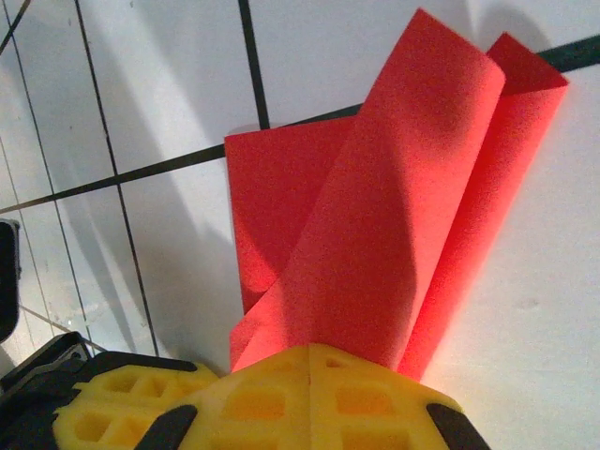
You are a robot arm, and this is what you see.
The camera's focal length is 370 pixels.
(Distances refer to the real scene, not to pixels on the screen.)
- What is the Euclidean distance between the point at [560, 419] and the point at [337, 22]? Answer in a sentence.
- The distance of the point at [560, 419] from the point at [337, 22] is about 8.8 cm.
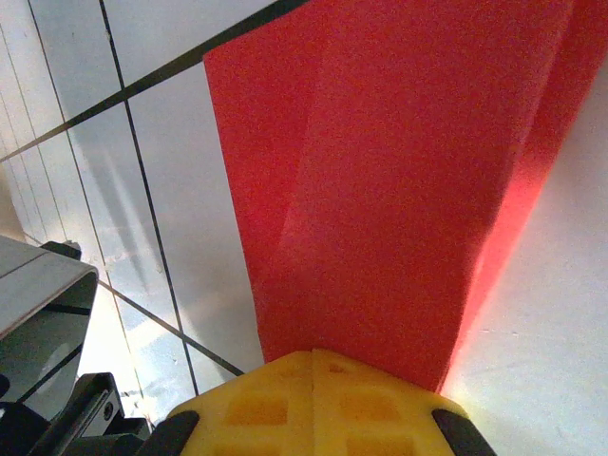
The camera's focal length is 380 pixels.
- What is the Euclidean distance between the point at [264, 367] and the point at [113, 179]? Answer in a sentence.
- The distance of the point at [264, 367] from the point at [113, 179] is about 13.3 cm.
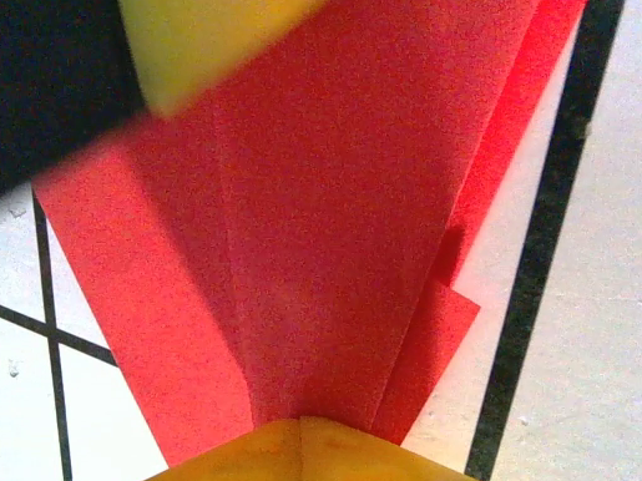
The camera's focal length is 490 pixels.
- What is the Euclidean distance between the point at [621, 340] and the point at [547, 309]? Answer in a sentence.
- The distance of the point at [621, 340] from the point at [547, 309] is about 1.0 cm.
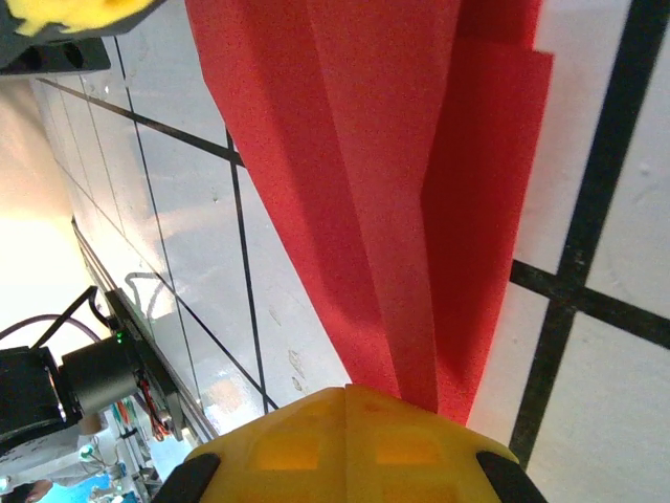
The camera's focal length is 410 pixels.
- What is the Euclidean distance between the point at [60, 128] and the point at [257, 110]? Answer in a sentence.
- The distance of the point at [60, 128] from the point at [257, 110] is about 40.5 cm.
